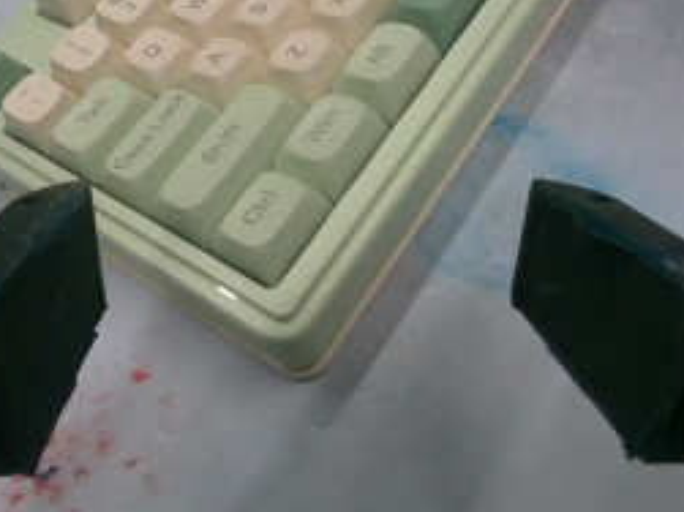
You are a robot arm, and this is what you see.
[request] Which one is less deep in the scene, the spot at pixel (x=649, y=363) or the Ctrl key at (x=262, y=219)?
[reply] The spot at pixel (x=649, y=363) is in front.
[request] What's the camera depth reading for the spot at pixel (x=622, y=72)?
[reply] Looks like 6.2 in.
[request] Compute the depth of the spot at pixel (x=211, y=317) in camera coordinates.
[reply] Somewhere near 5.3 in.
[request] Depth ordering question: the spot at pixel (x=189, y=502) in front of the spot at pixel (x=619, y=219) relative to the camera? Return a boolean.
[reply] false
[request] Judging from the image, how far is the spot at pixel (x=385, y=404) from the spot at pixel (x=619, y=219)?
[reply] The distance is about 2.4 in.
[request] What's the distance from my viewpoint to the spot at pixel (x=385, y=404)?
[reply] Roughly 5.0 in from the viewpoint.
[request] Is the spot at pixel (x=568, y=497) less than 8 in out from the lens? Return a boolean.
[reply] true
